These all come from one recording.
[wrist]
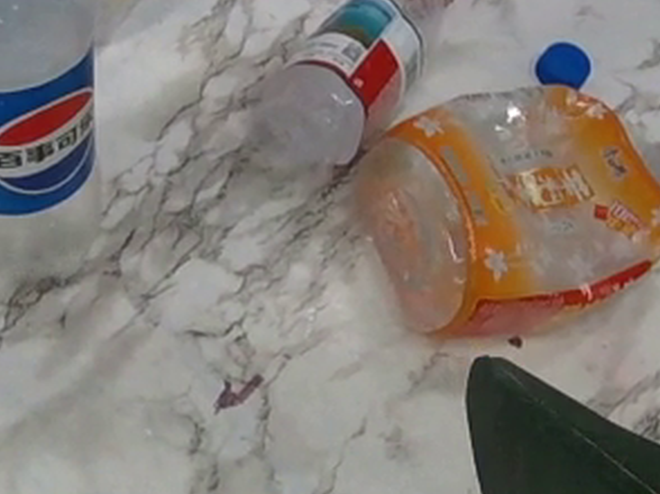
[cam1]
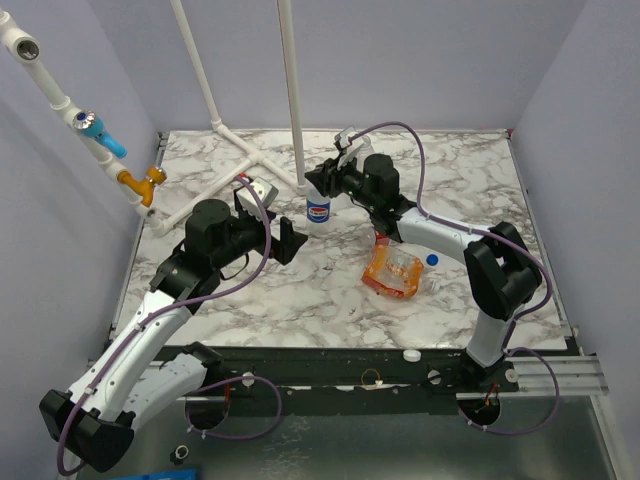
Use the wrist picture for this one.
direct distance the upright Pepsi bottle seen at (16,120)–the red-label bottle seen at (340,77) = 17.6 cm
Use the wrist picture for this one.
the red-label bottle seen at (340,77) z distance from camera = 42.3 cm
